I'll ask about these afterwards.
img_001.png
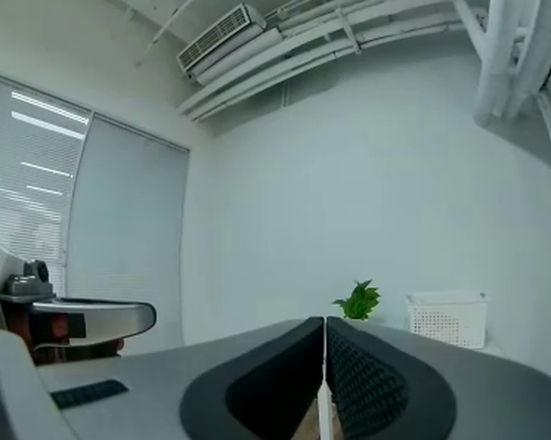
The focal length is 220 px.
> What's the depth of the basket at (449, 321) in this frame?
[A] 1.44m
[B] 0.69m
B
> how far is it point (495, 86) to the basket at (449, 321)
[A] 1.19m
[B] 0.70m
A
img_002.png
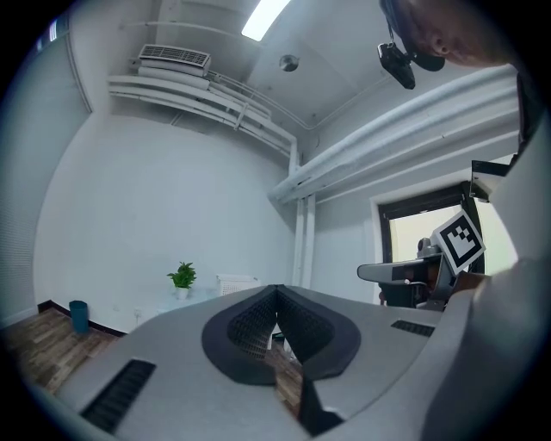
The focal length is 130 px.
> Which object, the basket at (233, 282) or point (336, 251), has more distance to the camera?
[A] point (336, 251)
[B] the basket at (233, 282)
A
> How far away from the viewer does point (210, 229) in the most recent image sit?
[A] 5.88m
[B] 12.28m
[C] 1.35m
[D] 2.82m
C
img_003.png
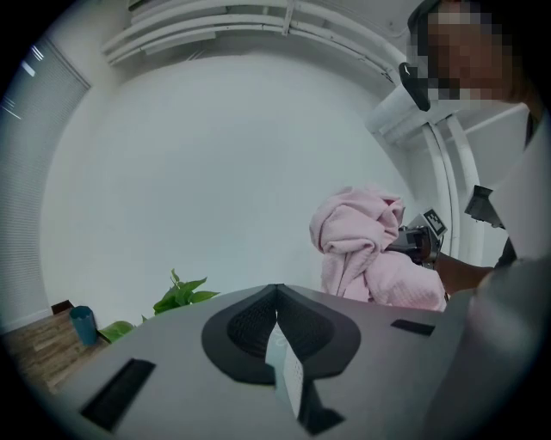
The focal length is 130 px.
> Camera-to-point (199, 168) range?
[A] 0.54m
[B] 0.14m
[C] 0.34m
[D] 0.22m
A
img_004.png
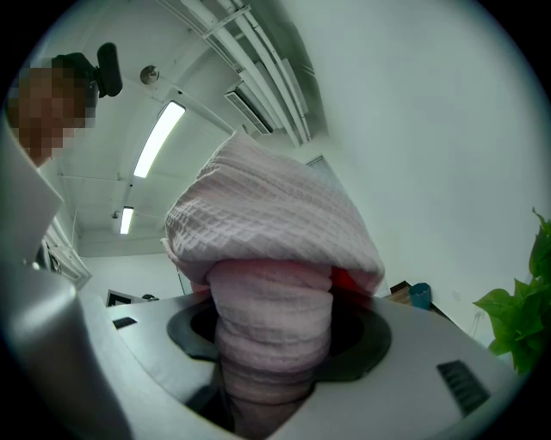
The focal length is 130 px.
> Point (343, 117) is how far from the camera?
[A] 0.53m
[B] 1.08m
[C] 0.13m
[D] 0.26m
B
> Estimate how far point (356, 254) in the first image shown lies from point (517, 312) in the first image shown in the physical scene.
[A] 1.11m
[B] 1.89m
A
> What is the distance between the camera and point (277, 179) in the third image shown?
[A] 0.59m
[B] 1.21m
A
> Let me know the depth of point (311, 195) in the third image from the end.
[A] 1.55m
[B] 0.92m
A
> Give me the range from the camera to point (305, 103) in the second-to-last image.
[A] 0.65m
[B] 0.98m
A
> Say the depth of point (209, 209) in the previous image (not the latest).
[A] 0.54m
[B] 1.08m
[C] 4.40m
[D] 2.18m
A
